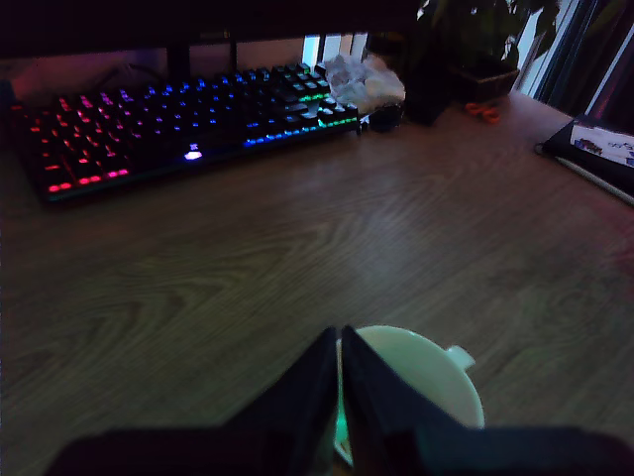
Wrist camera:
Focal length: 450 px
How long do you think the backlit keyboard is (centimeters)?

33.0 centimetres

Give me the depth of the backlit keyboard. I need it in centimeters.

40.5 centimetres

